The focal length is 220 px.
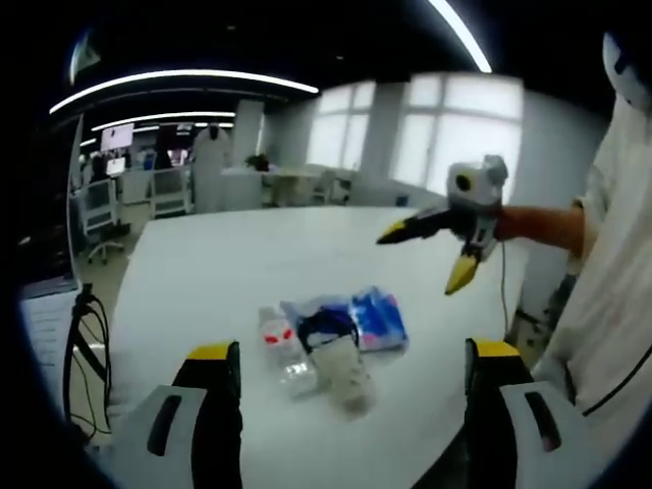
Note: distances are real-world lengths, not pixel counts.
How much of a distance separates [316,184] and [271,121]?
365.3cm

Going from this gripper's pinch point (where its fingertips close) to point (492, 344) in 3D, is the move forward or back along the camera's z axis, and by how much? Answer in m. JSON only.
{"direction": "back", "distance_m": 0.036}

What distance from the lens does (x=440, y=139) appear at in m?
2.34

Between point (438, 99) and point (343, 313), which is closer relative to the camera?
point (343, 313)

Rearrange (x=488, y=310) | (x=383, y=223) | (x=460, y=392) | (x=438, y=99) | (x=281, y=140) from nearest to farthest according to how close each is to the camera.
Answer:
(x=460, y=392) < (x=488, y=310) < (x=383, y=223) < (x=438, y=99) < (x=281, y=140)

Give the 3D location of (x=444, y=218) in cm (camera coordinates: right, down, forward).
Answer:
(13.3, -4.6, 27.9)

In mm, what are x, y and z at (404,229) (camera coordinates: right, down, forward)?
(75, -29, 281)

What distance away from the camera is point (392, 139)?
285.5 centimetres

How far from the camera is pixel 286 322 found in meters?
0.33

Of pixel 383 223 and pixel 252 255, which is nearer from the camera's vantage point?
pixel 252 255

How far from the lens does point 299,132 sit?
450.0 centimetres

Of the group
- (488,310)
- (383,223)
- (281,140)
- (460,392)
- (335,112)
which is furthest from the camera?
(281,140)

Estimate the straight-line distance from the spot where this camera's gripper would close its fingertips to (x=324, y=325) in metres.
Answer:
0.28

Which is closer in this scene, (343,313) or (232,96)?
(343,313)

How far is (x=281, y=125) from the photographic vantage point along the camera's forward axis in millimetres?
5068

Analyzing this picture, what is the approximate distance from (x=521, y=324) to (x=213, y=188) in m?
3.89

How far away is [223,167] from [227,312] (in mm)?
2543

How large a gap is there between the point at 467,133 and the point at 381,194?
4.476 feet

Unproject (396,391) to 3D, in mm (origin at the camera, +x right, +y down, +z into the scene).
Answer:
(77, 224, 288)

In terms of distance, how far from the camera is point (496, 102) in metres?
1.67

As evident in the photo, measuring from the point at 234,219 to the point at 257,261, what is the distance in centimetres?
42.0

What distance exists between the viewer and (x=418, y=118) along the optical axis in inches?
98.20

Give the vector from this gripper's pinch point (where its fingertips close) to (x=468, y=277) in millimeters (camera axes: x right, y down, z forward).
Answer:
(148, -18, 110)

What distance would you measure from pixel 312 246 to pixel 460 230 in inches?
21.86

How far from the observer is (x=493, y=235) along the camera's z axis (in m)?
0.25

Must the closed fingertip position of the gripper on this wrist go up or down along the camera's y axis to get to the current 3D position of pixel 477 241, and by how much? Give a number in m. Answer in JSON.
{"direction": "up", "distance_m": 0.062}

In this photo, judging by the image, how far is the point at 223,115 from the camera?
163.90 inches
